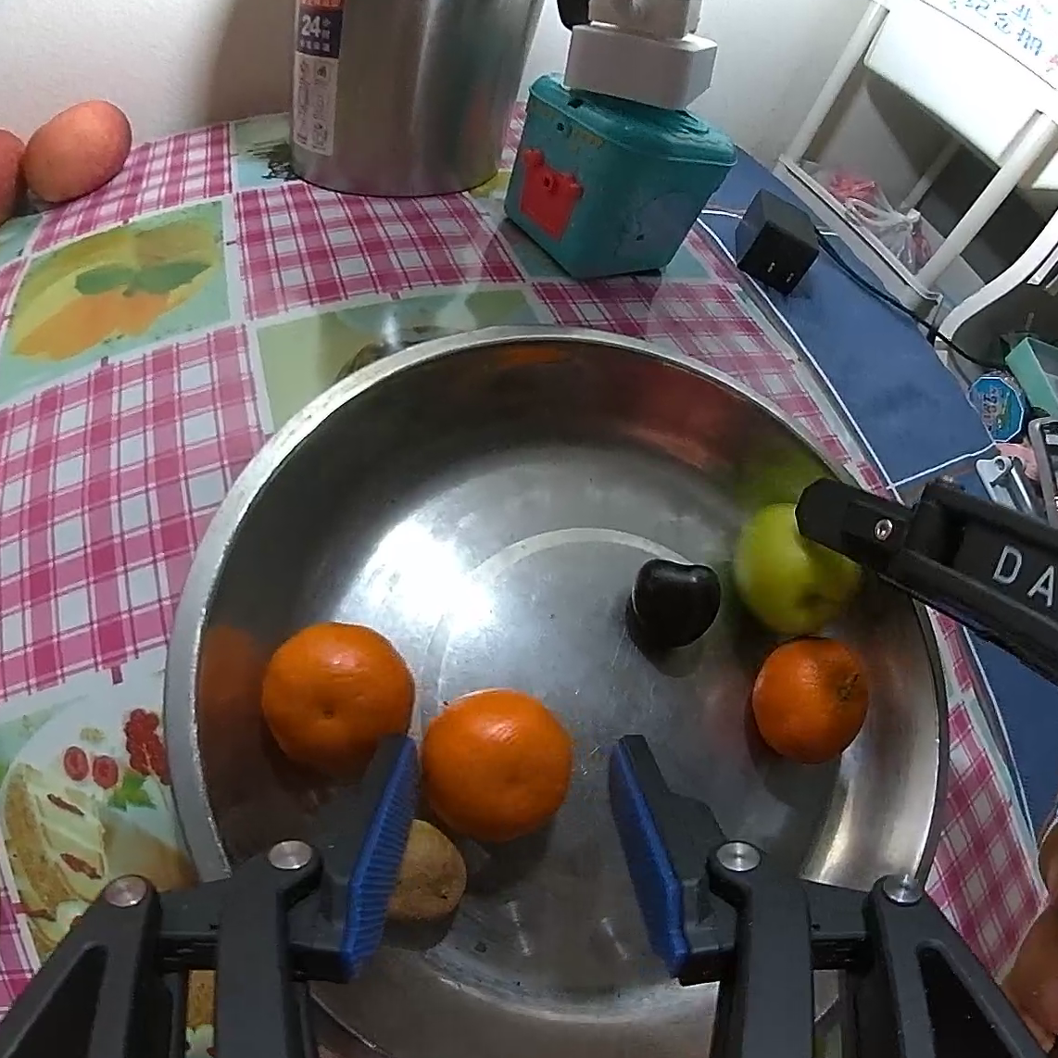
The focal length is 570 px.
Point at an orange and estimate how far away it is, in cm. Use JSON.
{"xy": [496, 762], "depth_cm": 11.8}
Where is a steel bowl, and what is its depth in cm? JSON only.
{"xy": [461, 409], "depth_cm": 16.7}
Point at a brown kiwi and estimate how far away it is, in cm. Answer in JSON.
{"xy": [425, 872], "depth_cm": 11.6}
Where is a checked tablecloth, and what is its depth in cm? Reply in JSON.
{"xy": [109, 464], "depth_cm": 15.3}
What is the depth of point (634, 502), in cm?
18.8
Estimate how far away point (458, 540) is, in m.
0.169
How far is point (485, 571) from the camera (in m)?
0.169
